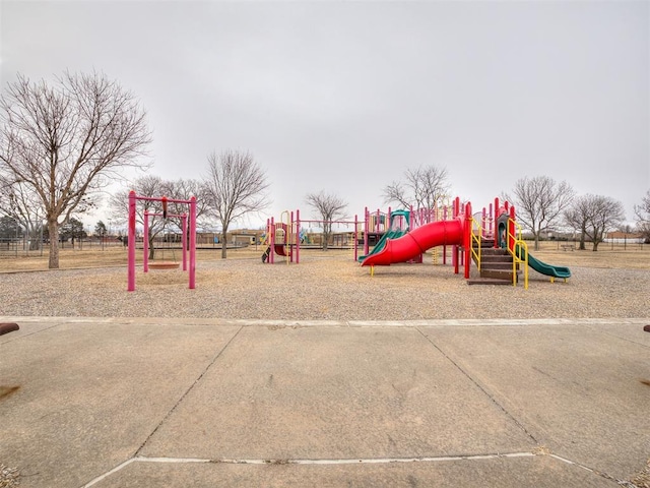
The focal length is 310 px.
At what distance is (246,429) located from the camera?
2234 millimetres

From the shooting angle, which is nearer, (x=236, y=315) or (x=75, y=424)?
(x=75, y=424)

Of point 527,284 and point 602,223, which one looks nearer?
point 527,284

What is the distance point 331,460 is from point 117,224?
3160cm

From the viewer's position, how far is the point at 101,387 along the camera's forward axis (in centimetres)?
285

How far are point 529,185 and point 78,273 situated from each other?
51036 mm

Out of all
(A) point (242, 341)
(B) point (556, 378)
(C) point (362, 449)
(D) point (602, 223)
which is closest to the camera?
(C) point (362, 449)

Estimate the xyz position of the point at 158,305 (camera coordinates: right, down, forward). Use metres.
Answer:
(-3.49, 1.29, 6.53)

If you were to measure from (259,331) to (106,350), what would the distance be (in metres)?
1.90

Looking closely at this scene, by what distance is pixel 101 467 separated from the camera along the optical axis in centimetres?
185

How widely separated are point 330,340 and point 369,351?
630 millimetres

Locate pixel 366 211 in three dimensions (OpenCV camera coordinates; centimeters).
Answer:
(257, -200, 1944)

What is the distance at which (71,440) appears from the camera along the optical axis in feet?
6.90

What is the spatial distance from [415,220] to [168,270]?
51.0ft

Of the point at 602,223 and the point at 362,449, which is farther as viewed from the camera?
the point at 602,223

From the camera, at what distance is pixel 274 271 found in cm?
1373

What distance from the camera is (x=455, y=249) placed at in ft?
43.8

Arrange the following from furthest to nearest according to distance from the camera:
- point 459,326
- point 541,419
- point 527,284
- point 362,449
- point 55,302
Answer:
point 527,284 > point 55,302 > point 459,326 > point 541,419 > point 362,449

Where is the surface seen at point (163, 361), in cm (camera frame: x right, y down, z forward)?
(-182, 132, 350)

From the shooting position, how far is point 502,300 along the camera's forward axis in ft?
24.1

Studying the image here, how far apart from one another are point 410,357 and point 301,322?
210cm

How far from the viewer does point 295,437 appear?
2145 mm

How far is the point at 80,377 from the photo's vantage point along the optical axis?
3.05 metres
